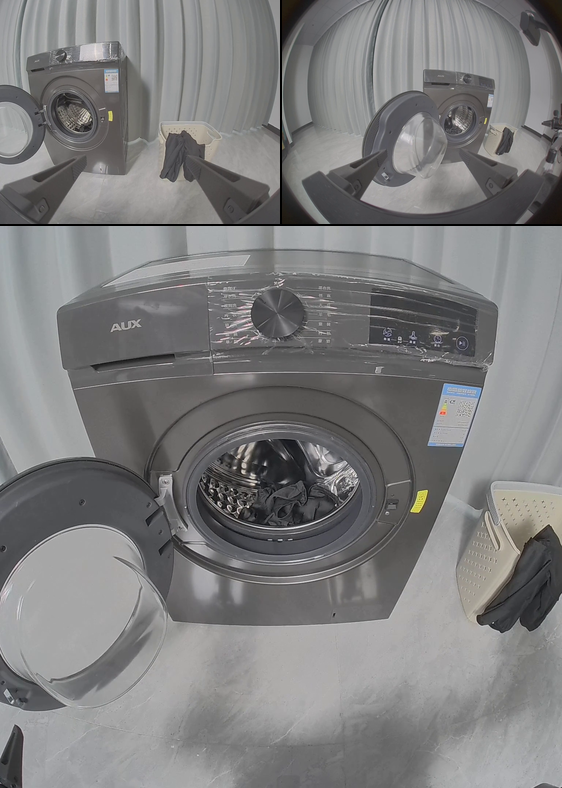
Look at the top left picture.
(1) Taking the point at (81, 137) as the reference, how far behind it is the basket at (200, 132) in depth? In m, please.
Solution: 0.195
(2) Taking the point at (46, 133) as the reference, how far behind it is the point at (151, 108) in depth? In m, please.
Solution: 0.407
(3) Taking the point at (83, 196) as the reference, how far behind it is the point at (119, 35) in depth? In m, please.
Solution: 0.282
(4) What's the depth to the point at (231, 119)? In m, please.
Solution: 1.089
(5) Could you tell me how far apart the basket at (200, 132) and the point at (83, 196) really are? In m, please.
Solution: 0.947
(6) depth from camera for the point at (107, 174)
In m, please.
Solution: 0.707
(7) So how far is the point at (46, 133) from the point at (119, 35)? In m, please.
Solution: 0.985
